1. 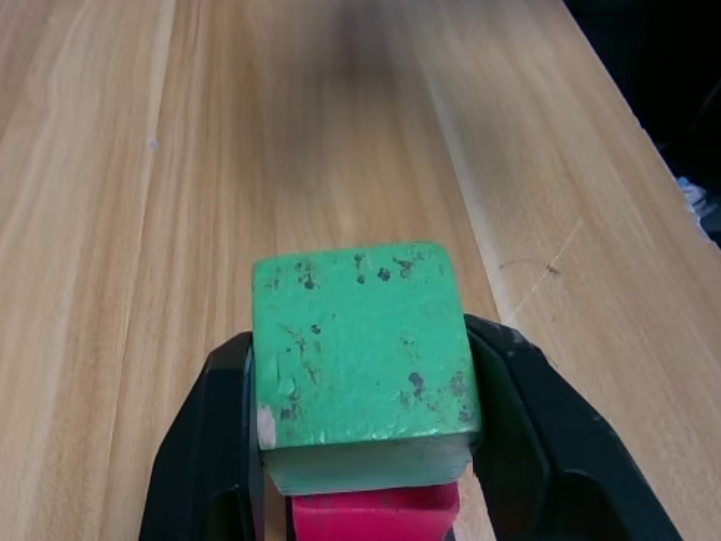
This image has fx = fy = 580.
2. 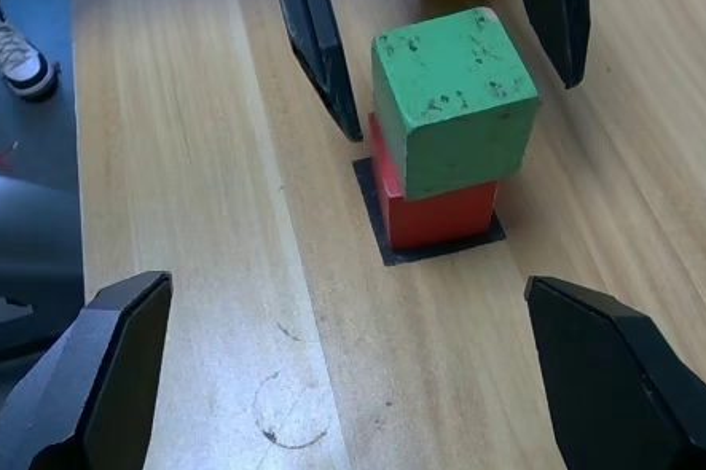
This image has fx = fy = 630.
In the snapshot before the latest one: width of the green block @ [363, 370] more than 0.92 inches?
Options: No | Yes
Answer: Yes
